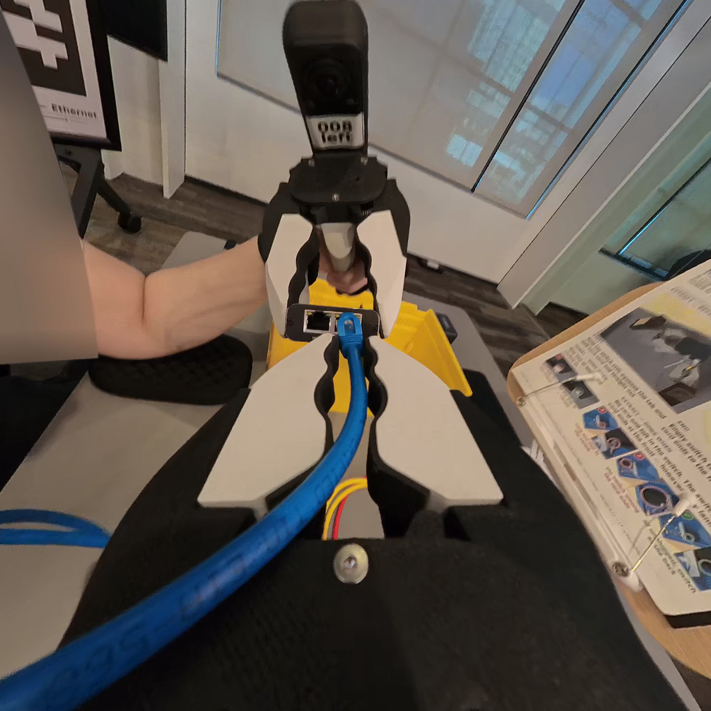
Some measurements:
Input: What's the distance from my viewpoint to the connector at (348, 327)?
Output: 0.148m.
Input: Let me know the depth of the switch at (296, 327).
Output: 0.169m.
Input: From this vantage point, how far off is the yellow bin at (431, 346)?
Output: 0.563m.
